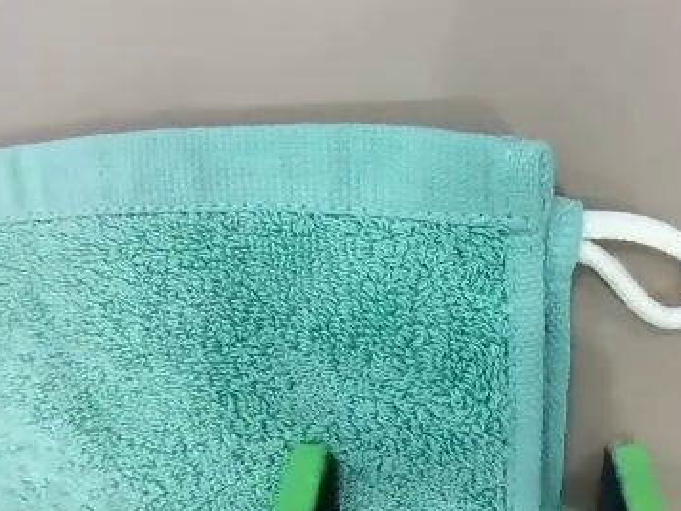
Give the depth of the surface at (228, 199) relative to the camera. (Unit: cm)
14.0 centimetres
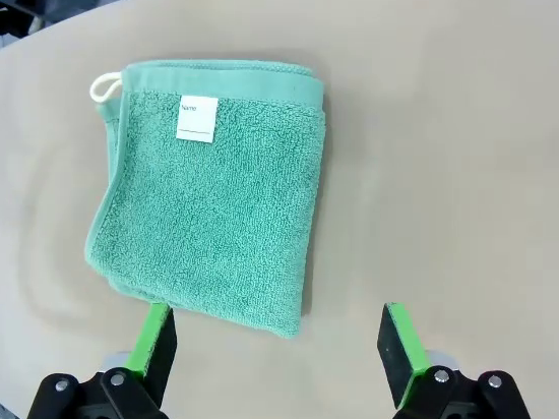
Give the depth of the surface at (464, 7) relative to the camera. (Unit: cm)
19.5 centimetres
